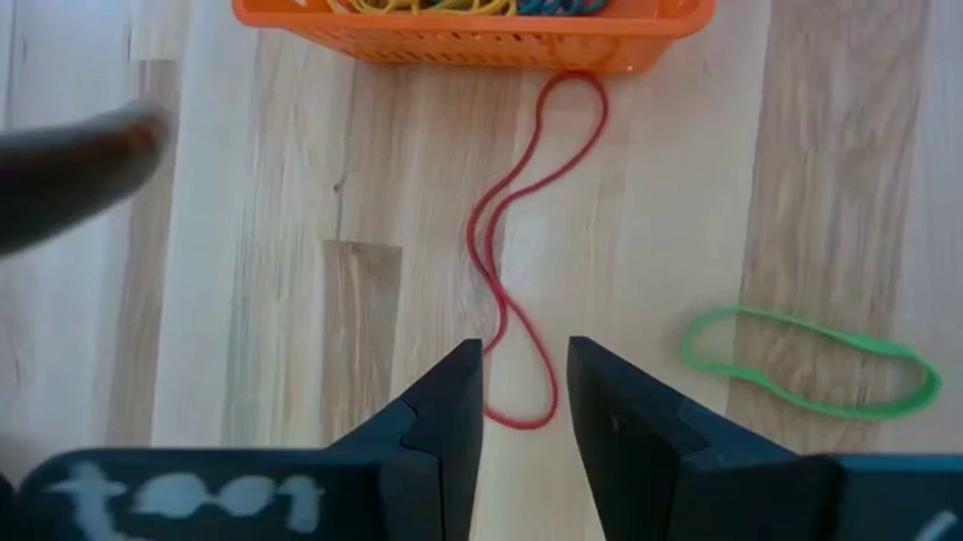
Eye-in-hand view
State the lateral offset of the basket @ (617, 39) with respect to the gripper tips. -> 2.8 centimetres to the right
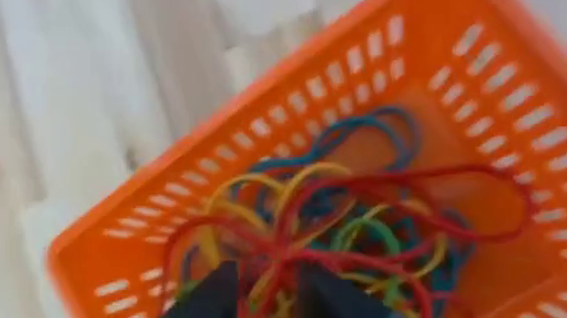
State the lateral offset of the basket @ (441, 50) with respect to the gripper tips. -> 5.7 centimetres to the right
